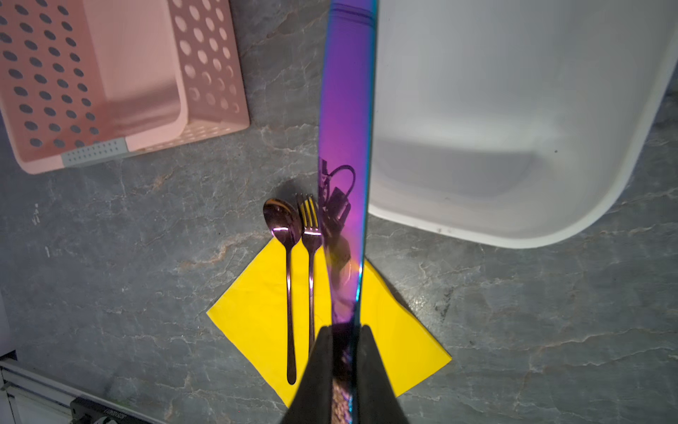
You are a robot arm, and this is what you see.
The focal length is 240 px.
### Looking at this photo, what's the depth of the spoon near column 289, row 293, in centimeters?
Roughly 25.9 centimeters.

### Is the spot at pixel column 479, row 327 nearer than 9 centimeters to the camera or not? Answer yes or no.
No.

### The spot at pixel column 100, row 406 vs the spot at pixel column 417, row 304, which is nearer the lens?
The spot at pixel column 417, row 304, it seems.

### Figure out whether the spot at pixel column 484, row 344 or the spot at pixel column 551, row 69 is nearer the camera.
Closer: the spot at pixel column 551, row 69

### Has the spot at pixel column 526, row 293 got more than 30 centimeters of space between it and the camera? Answer yes or no.
No.

### So how far away from us is the spot at pixel column 97, row 409 in this picture, in centimeters?
39.7 centimeters, roughly.

